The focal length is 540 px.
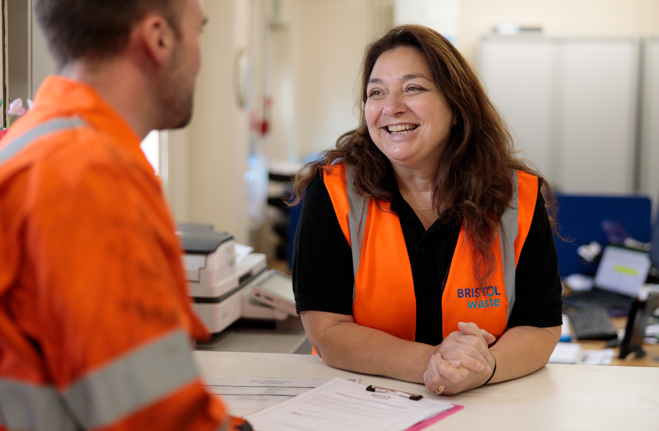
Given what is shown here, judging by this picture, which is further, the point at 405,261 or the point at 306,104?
the point at 306,104

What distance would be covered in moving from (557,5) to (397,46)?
5231 mm

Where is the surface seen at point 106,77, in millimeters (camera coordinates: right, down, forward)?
(-250, -155, 609)

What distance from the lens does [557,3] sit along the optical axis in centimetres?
578

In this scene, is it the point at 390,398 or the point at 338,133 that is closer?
the point at 390,398

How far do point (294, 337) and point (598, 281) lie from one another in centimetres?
161

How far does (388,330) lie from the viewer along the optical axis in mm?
1311

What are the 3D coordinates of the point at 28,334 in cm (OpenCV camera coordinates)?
(-29, 11, 51)

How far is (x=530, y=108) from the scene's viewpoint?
5312 millimetres

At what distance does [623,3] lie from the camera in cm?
570

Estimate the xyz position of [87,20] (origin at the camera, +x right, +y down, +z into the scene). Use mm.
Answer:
(-263, -212, 590)

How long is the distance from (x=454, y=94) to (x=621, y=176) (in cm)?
473

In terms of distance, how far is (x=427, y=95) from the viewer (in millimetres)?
1371

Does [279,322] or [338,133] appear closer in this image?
[279,322]

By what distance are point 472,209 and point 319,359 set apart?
0.51 metres

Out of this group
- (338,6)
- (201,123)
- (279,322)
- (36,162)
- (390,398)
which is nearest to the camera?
(36,162)

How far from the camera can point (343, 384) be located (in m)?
1.06

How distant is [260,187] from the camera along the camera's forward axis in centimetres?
572

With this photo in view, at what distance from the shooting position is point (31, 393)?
20.0 inches

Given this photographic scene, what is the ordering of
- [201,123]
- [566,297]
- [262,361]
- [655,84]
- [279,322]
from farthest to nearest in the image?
[655,84]
[201,123]
[566,297]
[279,322]
[262,361]

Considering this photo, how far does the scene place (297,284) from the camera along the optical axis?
128 centimetres

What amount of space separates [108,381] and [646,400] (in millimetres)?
976

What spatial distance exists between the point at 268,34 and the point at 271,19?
15cm
